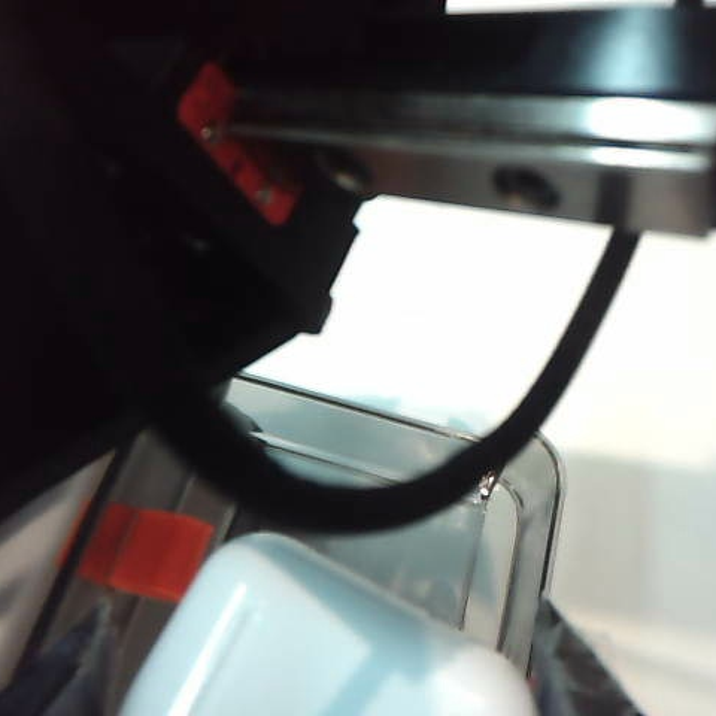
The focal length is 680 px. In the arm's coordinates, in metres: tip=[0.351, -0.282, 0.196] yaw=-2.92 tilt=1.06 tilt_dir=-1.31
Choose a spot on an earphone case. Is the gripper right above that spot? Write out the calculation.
Earphone case: pixel (325, 649)
Where the gripper would land: (333, 644)
Error right in the picture ≈ 0.000 m
Error up in the picture ≈ -0.001 m
Picture right, in the arm's axes = (cos(yaw), sin(yaw)) = (cos(-2.92), sin(-2.92)) = (-0.976, -0.220)
Picture up, in the arm's axes = (-sin(yaw), cos(yaw)) = (0.220, -0.976)
Move = error right * picture right + error up * picture up = 0.000 * (-0.976, -0.220) + (-0.001) * (0.220, -0.976) = (0.000, 0.001) m
Target = tip + move = (0.351, -0.282) + (0.000, 0.001) = (0.351, -0.281) m
Distance to move = sqrt(0.000^2 + 0.001^2) = 0.001 m
Lined up (within 0.02 m)? 0.001 < 0.02, so yes
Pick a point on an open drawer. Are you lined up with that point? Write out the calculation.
Open drawer: pixel (503, 509)
Where the gripper would land: (333, 644)
Error right in the picture ≈ 0.045 m
Error up in the picture ≈ 0.073 m
Picture right, in the arm's axes = (cos(yaw), sin(yaw)) = (cos(-2.92), sin(-2.92)) = (-0.976, -0.220)
Picture up, in the arm's axes = (-sin(yaw), cos(yaw)) = (0.220, -0.976)
Move = error right * picture right + error up * picture up = 0.045 * (-0.976, -0.220) + 0.073 * (0.220, -0.976) = (-0.028, -0.081) m
Target = tip + move = (0.351, -0.282) + (-0.028, -0.081) = (0.323, -0.363) m
Distance to move = sqrt((-0.028)^2 + (-0.081)^2) = 0.086 m
Lined up (within 0.02 m)? 0.086 >= 0.02, so no
